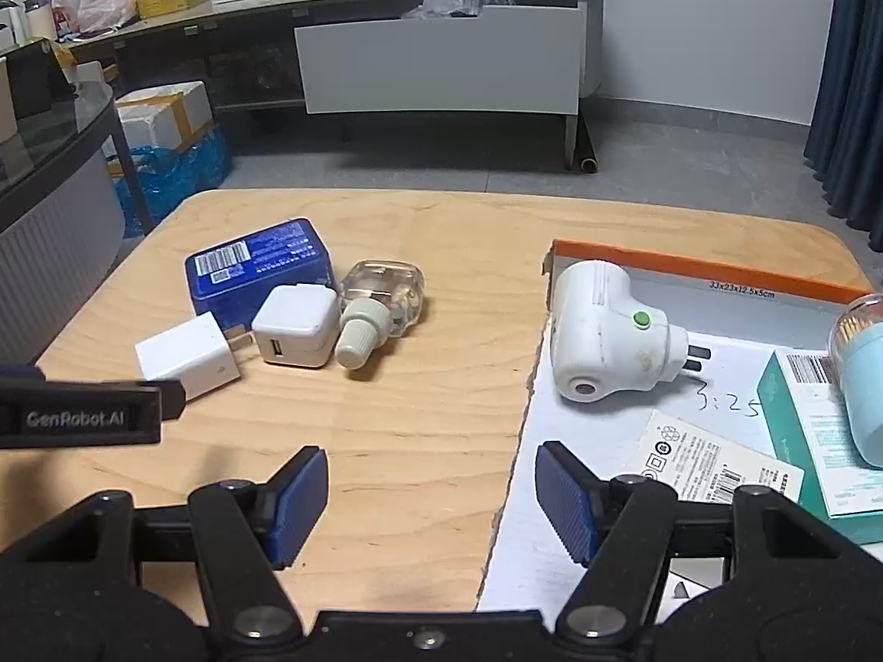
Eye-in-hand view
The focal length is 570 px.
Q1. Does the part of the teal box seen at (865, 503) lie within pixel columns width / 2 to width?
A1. Yes

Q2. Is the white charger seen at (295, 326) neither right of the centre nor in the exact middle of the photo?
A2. Yes

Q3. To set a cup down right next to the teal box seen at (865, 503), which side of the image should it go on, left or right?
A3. Right

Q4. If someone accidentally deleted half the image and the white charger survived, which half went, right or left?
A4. Right

